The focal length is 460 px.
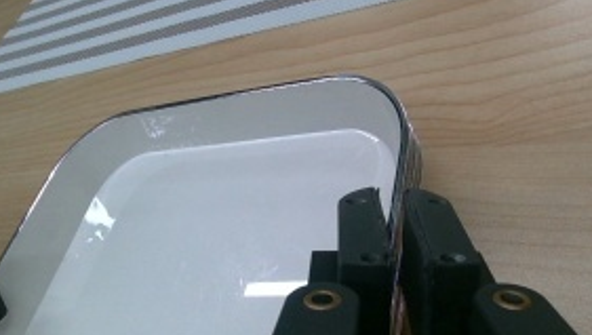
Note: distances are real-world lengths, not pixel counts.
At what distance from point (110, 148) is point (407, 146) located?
0.472ft

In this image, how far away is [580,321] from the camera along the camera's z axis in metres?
0.101

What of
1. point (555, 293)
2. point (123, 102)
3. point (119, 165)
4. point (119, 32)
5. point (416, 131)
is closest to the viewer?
point (555, 293)

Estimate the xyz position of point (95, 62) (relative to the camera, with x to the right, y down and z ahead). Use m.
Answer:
(-0.129, -0.068, 0.322)

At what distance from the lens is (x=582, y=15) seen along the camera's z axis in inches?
5.97

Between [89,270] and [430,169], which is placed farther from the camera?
[89,270]

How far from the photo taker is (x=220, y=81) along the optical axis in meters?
0.239

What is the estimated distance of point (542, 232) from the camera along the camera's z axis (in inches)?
4.62

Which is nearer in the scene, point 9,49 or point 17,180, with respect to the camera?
point 17,180

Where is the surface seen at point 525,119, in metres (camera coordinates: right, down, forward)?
(0.074, -0.016, 0.140)

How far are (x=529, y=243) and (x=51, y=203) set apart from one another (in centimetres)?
17.6

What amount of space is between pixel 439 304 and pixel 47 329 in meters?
0.163

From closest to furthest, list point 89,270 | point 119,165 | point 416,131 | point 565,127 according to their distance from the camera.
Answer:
1. point 565,127
2. point 416,131
3. point 89,270
4. point 119,165

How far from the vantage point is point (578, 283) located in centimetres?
10.6

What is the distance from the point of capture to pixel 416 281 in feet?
0.244

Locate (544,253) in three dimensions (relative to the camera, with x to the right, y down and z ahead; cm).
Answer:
(6.7, 2.3, 11.4)

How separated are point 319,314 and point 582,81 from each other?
0.125 meters

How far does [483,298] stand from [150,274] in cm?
13.6

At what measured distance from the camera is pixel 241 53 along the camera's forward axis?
243mm

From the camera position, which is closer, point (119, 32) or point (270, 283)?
point (270, 283)

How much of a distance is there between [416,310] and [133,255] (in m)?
0.135

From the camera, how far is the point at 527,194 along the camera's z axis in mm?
126

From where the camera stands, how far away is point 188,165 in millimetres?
193
